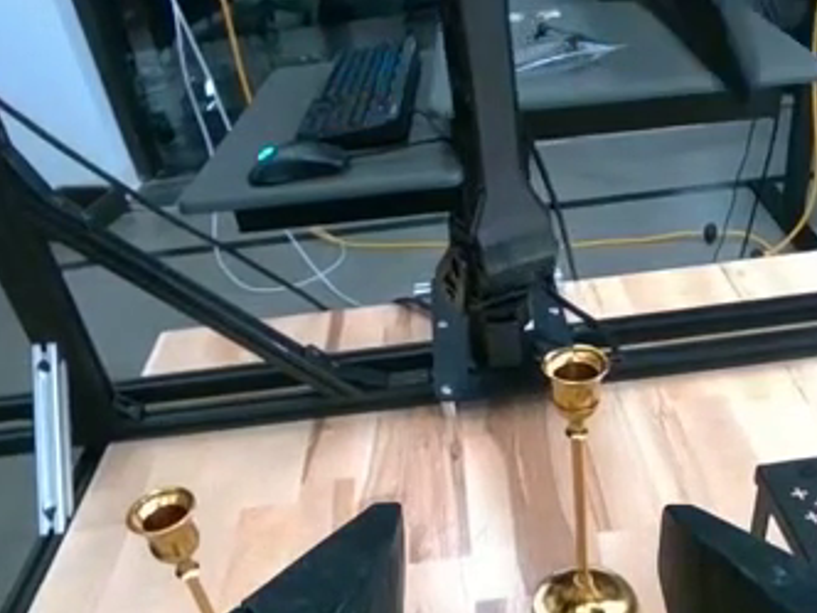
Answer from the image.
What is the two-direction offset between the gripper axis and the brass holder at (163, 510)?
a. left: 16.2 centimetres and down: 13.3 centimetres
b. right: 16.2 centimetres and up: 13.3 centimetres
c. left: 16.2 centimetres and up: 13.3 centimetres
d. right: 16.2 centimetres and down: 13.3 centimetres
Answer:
a. left: 16.2 centimetres and down: 13.3 centimetres
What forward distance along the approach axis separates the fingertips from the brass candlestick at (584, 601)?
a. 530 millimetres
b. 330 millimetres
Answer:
b. 330 millimetres
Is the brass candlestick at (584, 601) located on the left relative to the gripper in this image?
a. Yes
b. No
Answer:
b. No
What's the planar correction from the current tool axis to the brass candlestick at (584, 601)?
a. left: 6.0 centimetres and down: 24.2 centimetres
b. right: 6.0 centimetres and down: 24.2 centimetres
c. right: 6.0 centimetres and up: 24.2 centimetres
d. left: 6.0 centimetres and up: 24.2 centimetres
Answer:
b. right: 6.0 centimetres and down: 24.2 centimetres
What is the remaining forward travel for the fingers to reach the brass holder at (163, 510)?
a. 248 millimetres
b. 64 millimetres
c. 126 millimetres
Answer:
a. 248 millimetres
